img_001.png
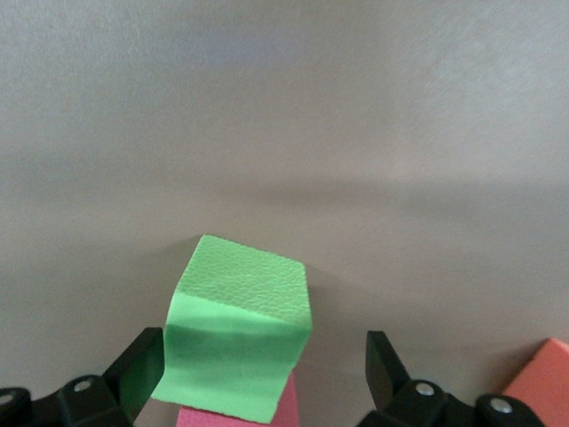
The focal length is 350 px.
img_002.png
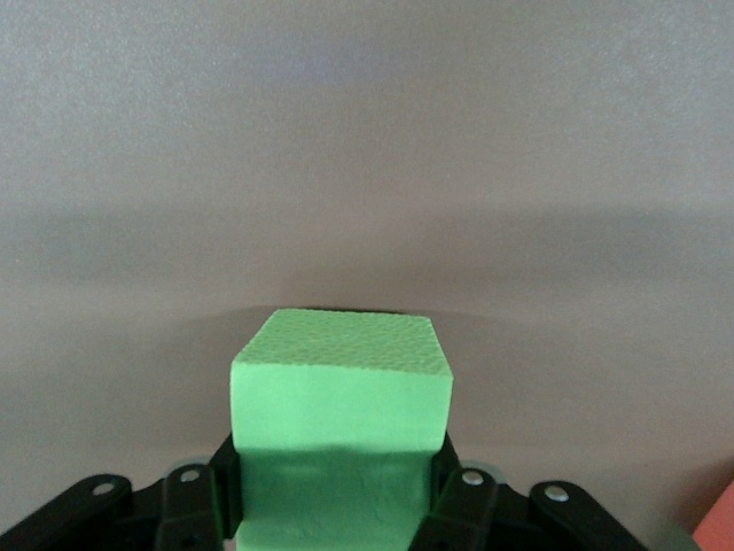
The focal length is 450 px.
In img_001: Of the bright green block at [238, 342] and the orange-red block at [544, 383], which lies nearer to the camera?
the bright green block
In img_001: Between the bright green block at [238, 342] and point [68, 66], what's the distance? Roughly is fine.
15 centimetres
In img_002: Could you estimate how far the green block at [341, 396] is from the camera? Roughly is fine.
12 centimetres
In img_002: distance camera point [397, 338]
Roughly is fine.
15 centimetres
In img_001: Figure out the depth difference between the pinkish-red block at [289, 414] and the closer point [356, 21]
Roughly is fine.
5 centimetres
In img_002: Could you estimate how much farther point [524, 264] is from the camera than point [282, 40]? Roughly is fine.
3 centimetres
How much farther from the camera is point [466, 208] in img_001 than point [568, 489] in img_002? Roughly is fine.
9 centimetres
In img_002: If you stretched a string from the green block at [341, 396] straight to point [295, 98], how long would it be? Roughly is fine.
11 centimetres
